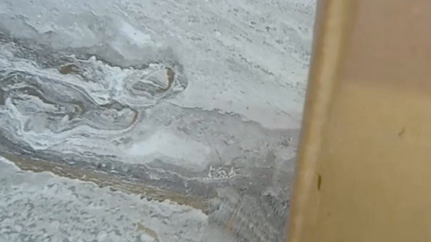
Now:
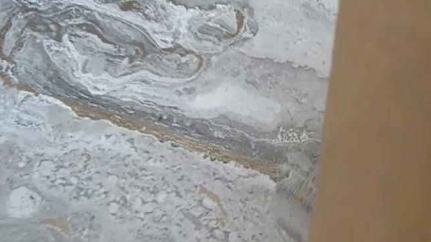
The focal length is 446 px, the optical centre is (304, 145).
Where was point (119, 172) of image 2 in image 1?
[61, 218]
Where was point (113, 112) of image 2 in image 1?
[55, 164]
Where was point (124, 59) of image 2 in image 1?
[64, 116]
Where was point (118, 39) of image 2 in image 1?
[59, 99]
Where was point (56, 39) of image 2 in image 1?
out of view
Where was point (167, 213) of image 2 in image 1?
out of view
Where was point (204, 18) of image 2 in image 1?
[138, 76]
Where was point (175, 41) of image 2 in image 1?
[112, 98]
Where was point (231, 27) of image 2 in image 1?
[163, 82]
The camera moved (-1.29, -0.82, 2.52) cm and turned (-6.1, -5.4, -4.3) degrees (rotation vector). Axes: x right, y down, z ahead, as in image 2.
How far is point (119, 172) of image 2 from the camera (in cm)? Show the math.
In image 1: (61, 218)
Lens distortion: small, but non-square pixels can throw off triangulation
Estimated depth: about 15.8 cm
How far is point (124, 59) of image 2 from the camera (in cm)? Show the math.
In image 1: (64, 116)
Lens distortion: small, but non-square pixels can throw off triangulation
Estimated depth: about 17.4 cm
